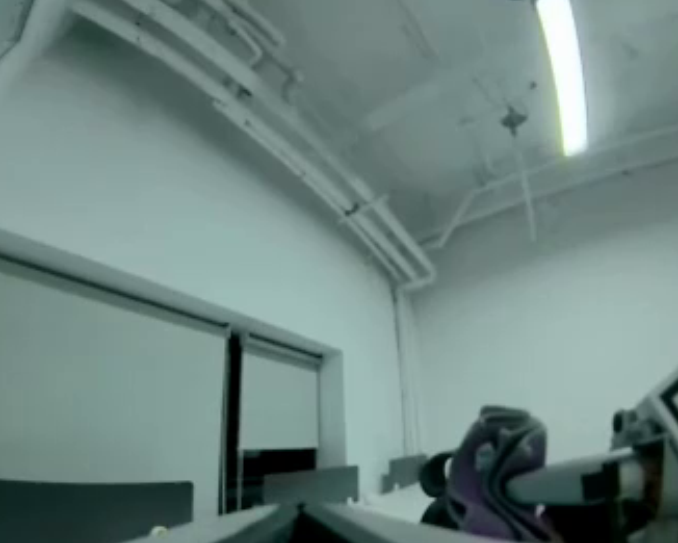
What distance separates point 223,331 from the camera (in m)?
1.589

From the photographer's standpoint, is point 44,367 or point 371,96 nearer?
point 44,367

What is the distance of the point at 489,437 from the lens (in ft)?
0.731

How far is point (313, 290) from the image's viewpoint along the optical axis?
7.213ft

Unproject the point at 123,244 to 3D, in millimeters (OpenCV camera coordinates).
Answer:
(-865, -151, 1128)

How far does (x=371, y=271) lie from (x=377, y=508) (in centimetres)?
218.7

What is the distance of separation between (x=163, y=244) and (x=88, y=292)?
0.390 meters

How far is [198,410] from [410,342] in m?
2.592

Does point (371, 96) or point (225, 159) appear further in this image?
point (371, 96)

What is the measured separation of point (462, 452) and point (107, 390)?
1290 millimetres

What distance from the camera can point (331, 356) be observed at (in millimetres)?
2279

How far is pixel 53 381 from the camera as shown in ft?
2.648

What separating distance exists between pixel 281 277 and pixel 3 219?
57.50 inches

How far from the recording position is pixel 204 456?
3.944 feet

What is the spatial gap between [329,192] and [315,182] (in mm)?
154

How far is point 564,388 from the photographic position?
255.3 cm

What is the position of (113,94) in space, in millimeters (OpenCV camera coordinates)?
(-1084, -978, 1335)

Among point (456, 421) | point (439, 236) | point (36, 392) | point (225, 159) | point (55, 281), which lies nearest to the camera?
point (36, 392)

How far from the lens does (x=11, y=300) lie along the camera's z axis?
78.4cm

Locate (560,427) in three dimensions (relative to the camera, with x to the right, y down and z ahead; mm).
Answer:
(2093, 1286, 2412)

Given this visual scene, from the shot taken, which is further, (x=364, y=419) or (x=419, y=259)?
(x=419, y=259)

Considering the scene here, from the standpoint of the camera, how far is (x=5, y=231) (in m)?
0.746

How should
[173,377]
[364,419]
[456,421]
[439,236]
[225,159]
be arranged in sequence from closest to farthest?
[173,377]
[225,159]
[364,419]
[456,421]
[439,236]
